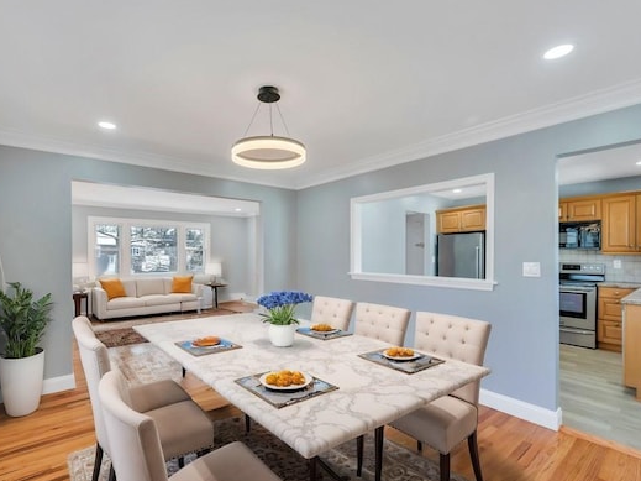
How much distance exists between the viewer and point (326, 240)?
4710mm

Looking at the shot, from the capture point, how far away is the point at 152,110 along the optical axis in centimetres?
259

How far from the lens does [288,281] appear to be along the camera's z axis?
505 cm

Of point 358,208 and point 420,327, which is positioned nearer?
point 420,327

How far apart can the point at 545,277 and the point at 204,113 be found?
2939 millimetres

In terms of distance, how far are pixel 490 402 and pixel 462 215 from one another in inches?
141

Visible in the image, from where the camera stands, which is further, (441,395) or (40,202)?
(40,202)

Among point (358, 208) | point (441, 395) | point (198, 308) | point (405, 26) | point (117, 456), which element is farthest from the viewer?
point (198, 308)

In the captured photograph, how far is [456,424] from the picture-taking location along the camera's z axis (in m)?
1.78

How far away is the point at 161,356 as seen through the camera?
4.23m

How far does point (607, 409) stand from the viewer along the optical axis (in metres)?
3.07

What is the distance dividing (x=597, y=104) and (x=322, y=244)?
3.07 metres

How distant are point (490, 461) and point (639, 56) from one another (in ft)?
8.33

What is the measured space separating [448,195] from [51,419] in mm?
6141

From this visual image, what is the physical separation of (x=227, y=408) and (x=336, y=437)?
7.16 feet

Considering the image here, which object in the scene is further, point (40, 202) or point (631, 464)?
point (40, 202)

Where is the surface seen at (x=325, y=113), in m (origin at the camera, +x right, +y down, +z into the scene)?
(0.03, -0.99, 2.73)

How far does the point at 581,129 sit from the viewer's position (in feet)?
8.76

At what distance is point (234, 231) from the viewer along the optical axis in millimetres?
9095

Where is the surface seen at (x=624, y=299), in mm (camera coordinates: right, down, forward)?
(2903, 574, 3503)

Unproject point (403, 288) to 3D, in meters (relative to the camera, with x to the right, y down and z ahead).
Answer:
(0.87, 0.52, 3.77)

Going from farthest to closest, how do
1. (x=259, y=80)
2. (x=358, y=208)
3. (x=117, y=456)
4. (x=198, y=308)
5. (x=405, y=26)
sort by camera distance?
(x=198, y=308) → (x=358, y=208) → (x=259, y=80) → (x=405, y=26) → (x=117, y=456)

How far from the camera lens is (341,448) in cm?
232
